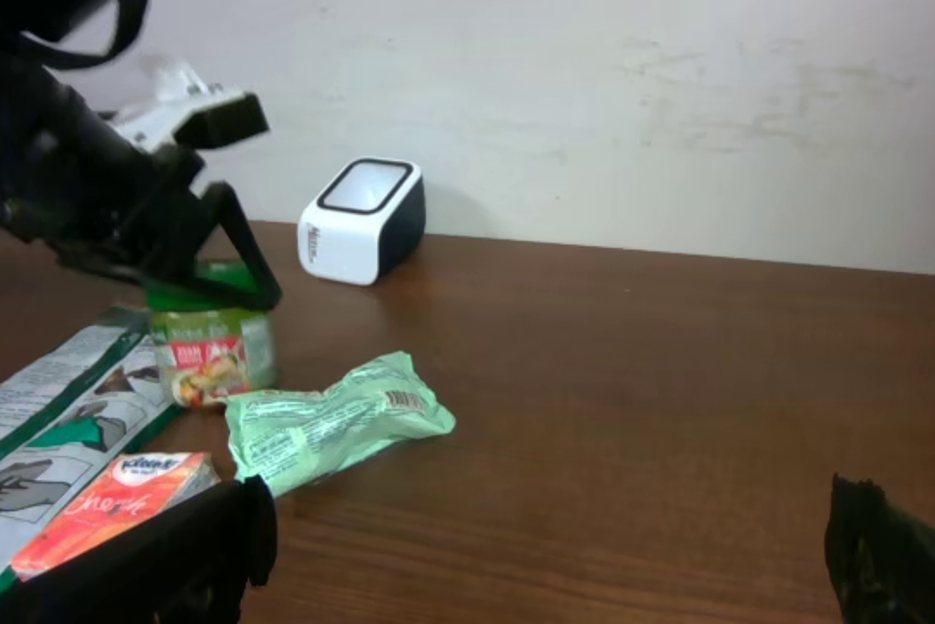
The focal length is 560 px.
1. Is the gripper positioned left of the jar at (215, 354)?
a. Yes
b. No
b
2. Will moving the gripper forward by 0.11 metres overshoot the pale green packet at (303, 434) at the fingertips?
a. No
b. Yes
a
3. is the pale green packet at (303, 434) on the right of the claw?
a. Yes
b. No
b
